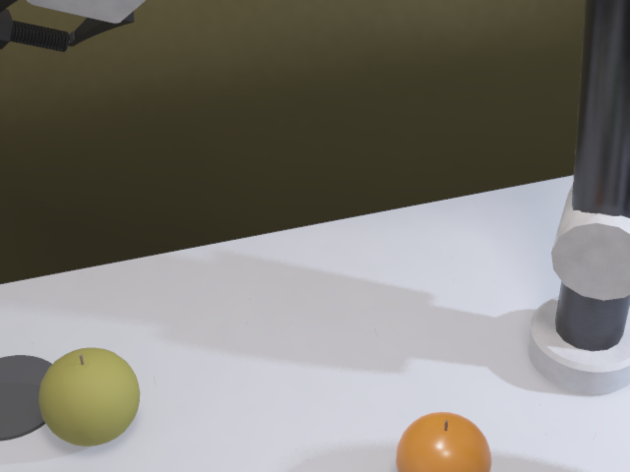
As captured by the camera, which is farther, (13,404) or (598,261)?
(13,404)

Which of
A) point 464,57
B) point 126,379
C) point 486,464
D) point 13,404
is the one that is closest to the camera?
point 486,464

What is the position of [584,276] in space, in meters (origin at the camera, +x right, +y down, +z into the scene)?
(0.217, 0.033, 0.865)

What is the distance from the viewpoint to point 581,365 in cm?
91.4

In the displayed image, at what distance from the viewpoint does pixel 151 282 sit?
3.489ft

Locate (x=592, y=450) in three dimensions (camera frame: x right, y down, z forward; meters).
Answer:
(0.229, 0.178, 0.884)

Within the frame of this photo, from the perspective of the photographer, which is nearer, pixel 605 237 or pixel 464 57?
pixel 605 237

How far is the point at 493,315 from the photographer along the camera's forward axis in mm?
1016

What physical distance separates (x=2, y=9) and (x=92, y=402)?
33.9 cm

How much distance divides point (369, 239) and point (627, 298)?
299mm

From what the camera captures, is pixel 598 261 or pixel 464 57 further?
pixel 464 57

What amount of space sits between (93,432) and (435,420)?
0.27 m

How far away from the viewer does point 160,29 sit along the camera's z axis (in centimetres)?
119.4

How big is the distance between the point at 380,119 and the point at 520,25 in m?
0.21

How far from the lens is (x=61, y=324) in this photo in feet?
3.34

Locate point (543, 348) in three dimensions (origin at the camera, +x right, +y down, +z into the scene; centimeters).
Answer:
(20.0, 9.8, 93.3)

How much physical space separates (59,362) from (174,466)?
12.8 cm

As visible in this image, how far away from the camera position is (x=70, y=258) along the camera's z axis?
4.415 feet

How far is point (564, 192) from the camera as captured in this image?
1.17 m

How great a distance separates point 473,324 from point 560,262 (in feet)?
0.53

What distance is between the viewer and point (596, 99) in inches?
30.92

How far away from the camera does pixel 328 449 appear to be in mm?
891

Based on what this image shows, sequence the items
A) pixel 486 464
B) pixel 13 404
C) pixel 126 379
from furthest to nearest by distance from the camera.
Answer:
pixel 13 404 → pixel 126 379 → pixel 486 464
